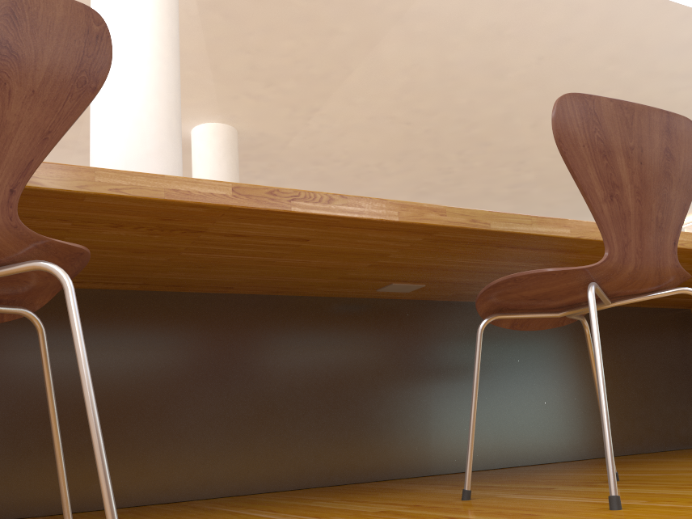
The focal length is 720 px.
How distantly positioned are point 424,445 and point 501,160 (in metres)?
5.97

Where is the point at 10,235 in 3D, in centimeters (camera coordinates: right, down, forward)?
(-39, -3, 83)

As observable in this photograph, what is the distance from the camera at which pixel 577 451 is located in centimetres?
253

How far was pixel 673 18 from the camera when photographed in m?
5.41

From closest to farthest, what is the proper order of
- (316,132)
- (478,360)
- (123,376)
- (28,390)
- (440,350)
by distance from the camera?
1. (478,360)
2. (28,390)
3. (123,376)
4. (440,350)
5. (316,132)

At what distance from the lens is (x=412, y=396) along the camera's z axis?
7.40ft

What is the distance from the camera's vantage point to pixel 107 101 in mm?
3299

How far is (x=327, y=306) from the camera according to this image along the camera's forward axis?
86.2 inches

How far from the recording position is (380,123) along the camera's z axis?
681 centimetres

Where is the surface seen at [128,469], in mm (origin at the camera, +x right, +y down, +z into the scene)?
(-550, 532, 1798)

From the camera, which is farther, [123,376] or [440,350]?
[440,350]

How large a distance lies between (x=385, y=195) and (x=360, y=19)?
11.2 feet

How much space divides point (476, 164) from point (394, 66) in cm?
226

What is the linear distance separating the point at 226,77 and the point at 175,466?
444 centimetres

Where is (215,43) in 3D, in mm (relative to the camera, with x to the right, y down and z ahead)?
(-966, -1598, 5314)

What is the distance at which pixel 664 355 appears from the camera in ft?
9.41

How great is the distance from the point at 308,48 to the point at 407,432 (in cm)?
398

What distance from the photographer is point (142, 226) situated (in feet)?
4.56

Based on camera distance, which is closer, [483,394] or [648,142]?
[648,142]

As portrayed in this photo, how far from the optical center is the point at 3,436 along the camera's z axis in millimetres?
1681

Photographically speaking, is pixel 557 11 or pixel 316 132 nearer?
pixel 557 11

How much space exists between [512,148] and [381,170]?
4.61 feet

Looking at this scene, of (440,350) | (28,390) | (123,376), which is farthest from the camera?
(440,350)
